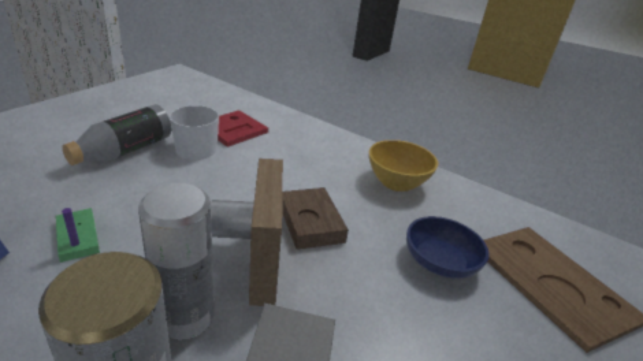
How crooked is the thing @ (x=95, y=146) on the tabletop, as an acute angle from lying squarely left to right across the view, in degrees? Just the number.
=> 54
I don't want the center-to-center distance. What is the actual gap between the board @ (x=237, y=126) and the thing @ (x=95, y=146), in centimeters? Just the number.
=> 6
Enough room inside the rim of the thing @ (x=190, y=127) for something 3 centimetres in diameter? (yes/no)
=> Yes
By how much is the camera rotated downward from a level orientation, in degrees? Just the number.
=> 34
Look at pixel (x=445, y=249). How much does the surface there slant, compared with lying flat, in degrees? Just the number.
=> 1
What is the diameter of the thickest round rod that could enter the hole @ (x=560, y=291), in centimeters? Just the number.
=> 4
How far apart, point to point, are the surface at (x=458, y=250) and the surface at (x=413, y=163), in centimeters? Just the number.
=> 16
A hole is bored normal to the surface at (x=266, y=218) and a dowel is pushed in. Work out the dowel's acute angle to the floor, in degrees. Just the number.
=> 90
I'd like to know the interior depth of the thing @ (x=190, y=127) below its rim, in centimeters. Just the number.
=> 5
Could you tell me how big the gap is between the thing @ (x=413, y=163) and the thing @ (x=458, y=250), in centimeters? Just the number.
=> 6
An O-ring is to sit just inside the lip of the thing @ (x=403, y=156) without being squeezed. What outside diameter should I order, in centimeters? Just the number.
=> 9
